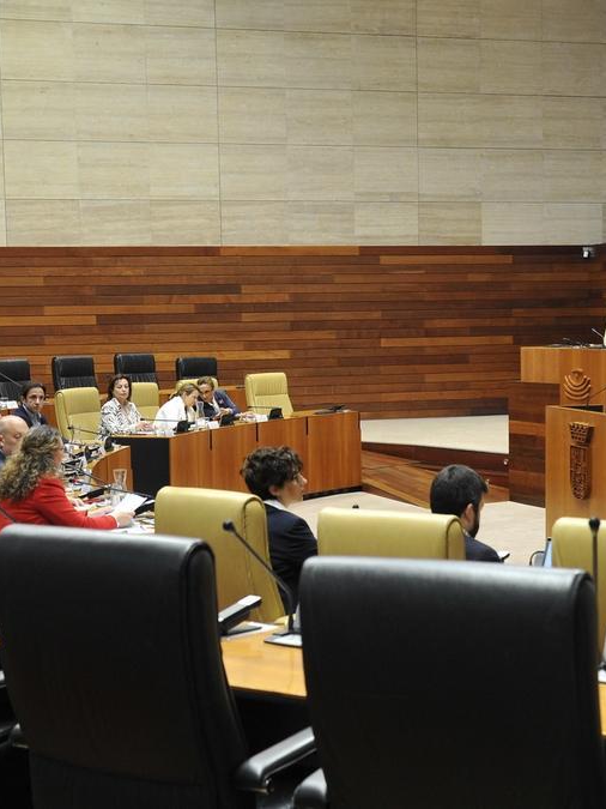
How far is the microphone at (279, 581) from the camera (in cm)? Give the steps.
Edge pixels: (227, 520), (296, 634)
Physical span across the line of sight ≈ 33.3 cm
Span in the image = √((296 − 227)² + (634 − 520)²) = 133 px
Focal length ≈ 1220 px
Depth = focal length × physical span ÷ span in the image = 1220 × 33.3 ÷ 133 = 305.5 cm
